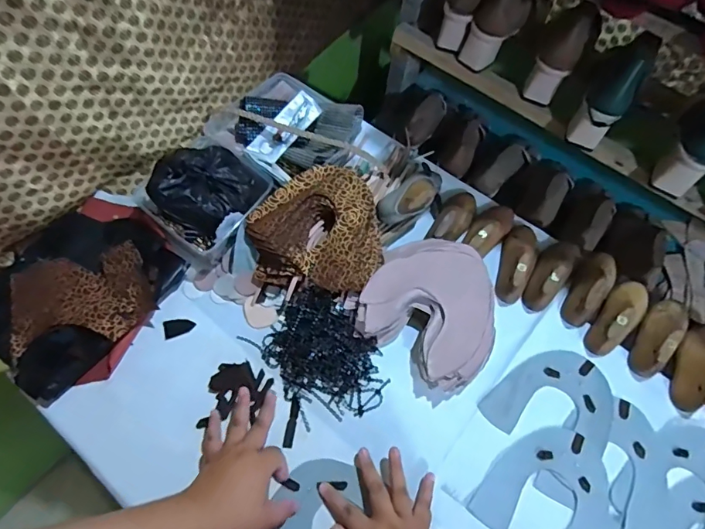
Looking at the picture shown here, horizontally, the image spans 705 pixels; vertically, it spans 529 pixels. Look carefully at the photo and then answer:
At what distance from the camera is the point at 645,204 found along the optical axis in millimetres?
960

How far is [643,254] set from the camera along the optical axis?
2.663 ft

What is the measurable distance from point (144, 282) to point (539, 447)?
0.575 m

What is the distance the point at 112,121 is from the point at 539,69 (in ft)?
2.127

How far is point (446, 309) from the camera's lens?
0.622 m

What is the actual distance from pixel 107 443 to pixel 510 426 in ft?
1.799

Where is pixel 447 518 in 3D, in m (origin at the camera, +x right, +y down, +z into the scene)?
(0.113, 0.307, 0.556)

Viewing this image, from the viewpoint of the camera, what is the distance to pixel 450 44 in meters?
0.768

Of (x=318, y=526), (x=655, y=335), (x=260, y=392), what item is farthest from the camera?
(x=655, y=335)

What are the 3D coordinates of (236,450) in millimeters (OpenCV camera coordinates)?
(-132, 211, 506)

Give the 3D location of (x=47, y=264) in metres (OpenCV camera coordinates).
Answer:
(-0.443, -0.001, 0.627)

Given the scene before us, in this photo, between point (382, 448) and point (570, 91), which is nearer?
point (382, 448)

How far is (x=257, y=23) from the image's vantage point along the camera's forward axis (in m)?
0.753

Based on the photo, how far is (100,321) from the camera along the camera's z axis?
58.4 cm

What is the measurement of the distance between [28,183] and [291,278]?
38.6cm

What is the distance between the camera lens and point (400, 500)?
531 mm

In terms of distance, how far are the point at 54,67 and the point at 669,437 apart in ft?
3.015

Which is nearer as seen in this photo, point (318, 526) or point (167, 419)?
point (318, 526)

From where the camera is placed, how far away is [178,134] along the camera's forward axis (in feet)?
2.521

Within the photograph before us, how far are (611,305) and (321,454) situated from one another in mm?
465

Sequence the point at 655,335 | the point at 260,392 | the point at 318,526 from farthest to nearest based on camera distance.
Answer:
the point at 655,335, the point at 260,392, the point at 318,526

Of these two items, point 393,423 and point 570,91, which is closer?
point 393,423

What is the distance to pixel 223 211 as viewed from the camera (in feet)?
2.107
